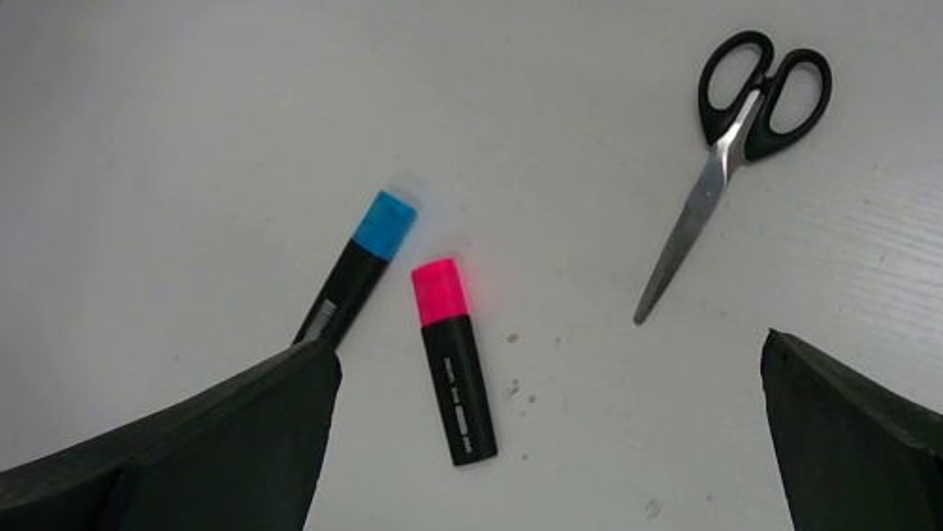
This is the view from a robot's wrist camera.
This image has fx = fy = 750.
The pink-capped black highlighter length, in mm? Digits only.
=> 103
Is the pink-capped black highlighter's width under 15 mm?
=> No
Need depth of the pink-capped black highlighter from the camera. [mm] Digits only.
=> 378
